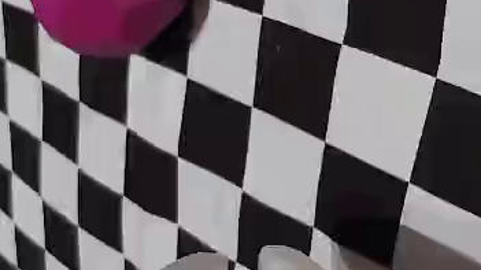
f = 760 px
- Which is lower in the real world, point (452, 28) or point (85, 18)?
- Point (452, 28) is lower.
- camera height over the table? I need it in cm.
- It's 11.3 cm up.
